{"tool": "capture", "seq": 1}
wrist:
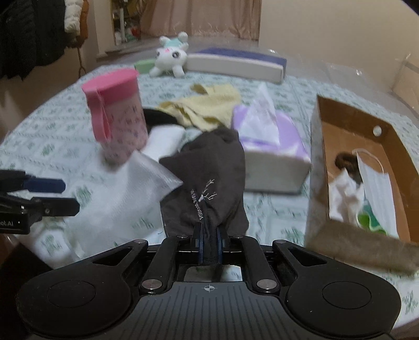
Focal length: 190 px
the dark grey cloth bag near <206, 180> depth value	0.16 m.
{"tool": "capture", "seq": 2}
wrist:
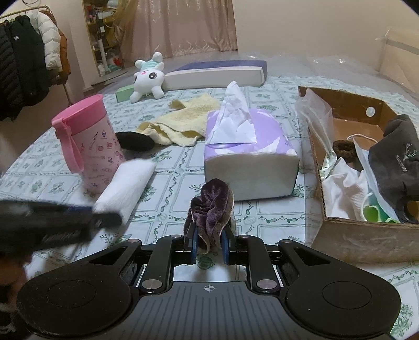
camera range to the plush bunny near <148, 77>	0.57 m.
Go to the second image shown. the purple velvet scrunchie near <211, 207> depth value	0.13 m.
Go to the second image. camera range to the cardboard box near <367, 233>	0.11 m.
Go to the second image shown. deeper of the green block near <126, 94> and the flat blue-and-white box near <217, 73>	The green block.
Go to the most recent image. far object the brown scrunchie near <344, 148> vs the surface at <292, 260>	The brown scrunchie near <344, 148>.
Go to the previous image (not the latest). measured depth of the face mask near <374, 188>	0.23 m.
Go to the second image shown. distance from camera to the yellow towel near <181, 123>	0.37 m.
